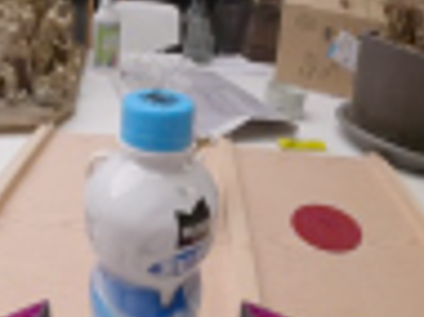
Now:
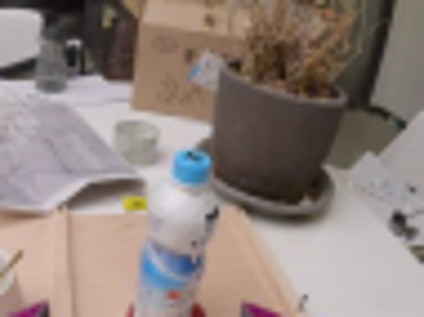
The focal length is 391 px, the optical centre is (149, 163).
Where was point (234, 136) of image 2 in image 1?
[374, 91]
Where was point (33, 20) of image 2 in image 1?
[170, 12]
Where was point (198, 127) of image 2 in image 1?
[335, 100]
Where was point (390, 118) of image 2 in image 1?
out of view
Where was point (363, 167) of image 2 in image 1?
out of view
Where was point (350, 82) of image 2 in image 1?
out of view
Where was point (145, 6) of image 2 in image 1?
out of view
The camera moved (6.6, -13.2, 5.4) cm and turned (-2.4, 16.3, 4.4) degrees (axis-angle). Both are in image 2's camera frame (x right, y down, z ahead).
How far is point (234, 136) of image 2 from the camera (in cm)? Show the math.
Match in image 1: (374, 91)
Lens distortion: too large to triangulate
Depth ≈ 61.1 cm
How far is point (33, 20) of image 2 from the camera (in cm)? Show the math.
Match in image 1: (170, 12)
Lens distortion: too large to triangulate
Depth ≈ 164.3 cm
